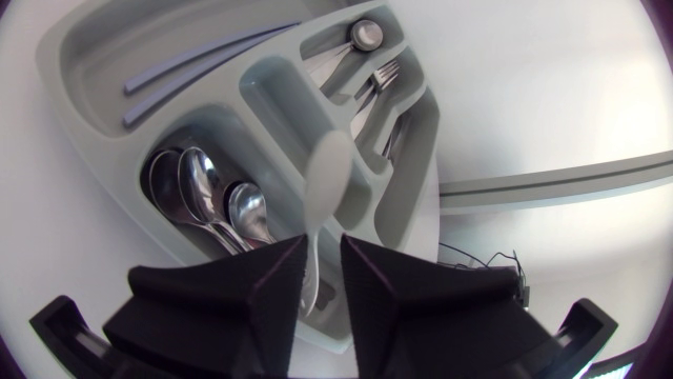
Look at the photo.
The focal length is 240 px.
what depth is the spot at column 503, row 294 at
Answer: 3.6 centimeters
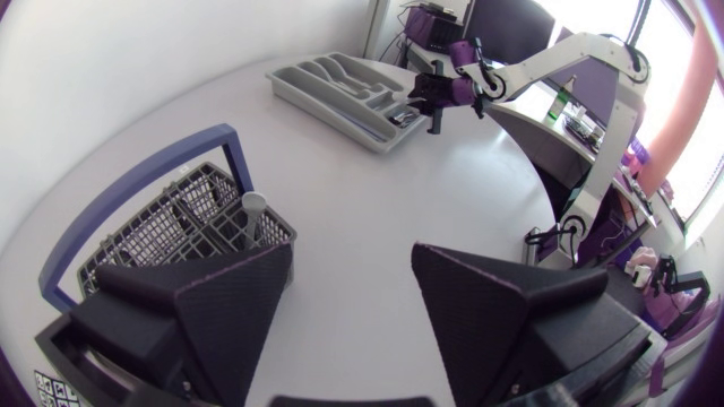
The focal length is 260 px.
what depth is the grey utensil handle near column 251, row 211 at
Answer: 23.4 centimeters
